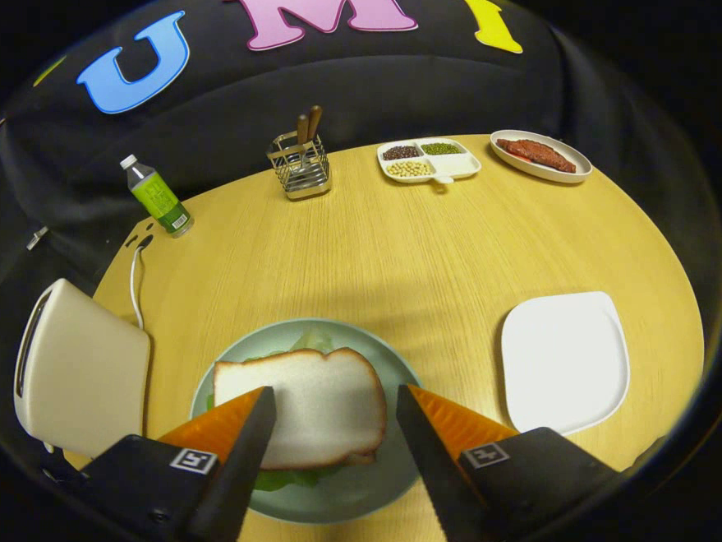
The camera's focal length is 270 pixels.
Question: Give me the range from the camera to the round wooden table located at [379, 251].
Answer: 30.6 cm

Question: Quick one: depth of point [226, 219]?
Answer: 44.7 cm

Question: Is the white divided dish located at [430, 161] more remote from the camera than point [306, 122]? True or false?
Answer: true

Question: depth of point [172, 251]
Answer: 42.2 cm

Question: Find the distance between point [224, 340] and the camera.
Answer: 25.6 cm

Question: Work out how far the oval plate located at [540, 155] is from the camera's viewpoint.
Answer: 35.4 cm

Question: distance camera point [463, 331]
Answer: 21.7 cm

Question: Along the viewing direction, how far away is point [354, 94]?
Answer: 46.6 cm

